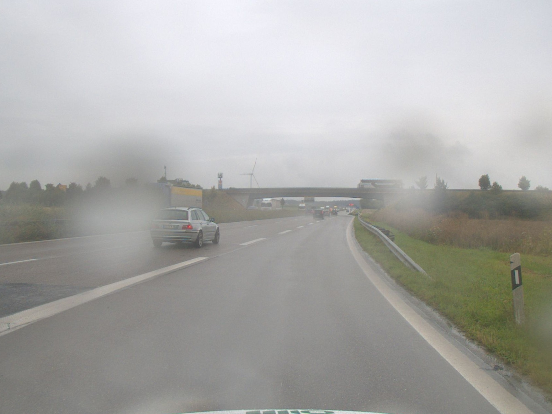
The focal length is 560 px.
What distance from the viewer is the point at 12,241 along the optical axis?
66.0 ft

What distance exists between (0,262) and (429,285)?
1010 centimetres

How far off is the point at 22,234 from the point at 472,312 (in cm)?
1811

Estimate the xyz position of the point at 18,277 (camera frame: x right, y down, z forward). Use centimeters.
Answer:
(-503, 132, 1073)

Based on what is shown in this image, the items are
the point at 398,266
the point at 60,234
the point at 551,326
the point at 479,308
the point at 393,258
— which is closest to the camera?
the point at 551,326

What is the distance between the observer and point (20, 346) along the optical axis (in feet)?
18.6

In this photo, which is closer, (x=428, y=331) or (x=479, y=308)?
(x=428, y=331)

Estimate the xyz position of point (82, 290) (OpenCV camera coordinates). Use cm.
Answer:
(-335, 138, 958)

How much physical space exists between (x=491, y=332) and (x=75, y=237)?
2135 centimetres

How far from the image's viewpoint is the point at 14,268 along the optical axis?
477 inches

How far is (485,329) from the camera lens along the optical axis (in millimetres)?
7377

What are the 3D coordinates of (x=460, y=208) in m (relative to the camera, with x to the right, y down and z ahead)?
(12.63, 0.11, 38.65)

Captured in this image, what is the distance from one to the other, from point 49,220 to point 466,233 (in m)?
19.5

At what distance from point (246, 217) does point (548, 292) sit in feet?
184

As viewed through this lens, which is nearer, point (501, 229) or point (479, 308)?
point (479, 308)

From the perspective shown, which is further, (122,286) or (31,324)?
(122,286)

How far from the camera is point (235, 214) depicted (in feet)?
199

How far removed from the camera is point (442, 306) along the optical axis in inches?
357

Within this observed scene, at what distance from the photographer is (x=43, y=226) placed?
22.6 m

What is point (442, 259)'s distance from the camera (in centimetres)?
1845

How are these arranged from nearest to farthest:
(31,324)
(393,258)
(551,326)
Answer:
(31,324), (551,326), (393,258)

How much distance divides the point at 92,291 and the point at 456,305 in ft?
19.6

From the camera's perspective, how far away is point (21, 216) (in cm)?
2369
